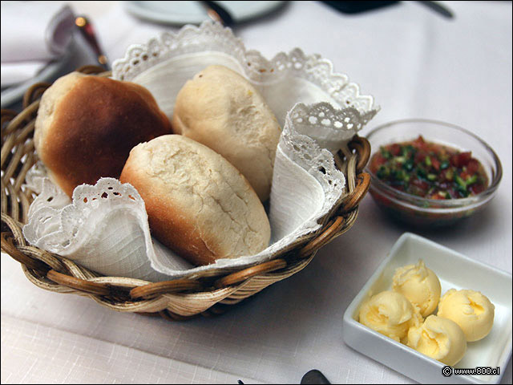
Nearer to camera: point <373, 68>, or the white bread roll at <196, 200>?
For point <373, 68> versus the white bread roll at <196, 200>, closer to the camera is the white bread roll at <196, 200>.
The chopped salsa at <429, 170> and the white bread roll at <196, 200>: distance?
From the chopped salsa at <429, 170> to the white bread roll at <196, 200> it is 19.2 centimeters.
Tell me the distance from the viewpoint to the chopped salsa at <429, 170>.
From the lens, the chopped salsa at <429, 170> is about 49.5 centimeters away.
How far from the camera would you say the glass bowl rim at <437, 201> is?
The distance from the camera to the glass bowl rim at <437, 201> is 45.3 centimeters.
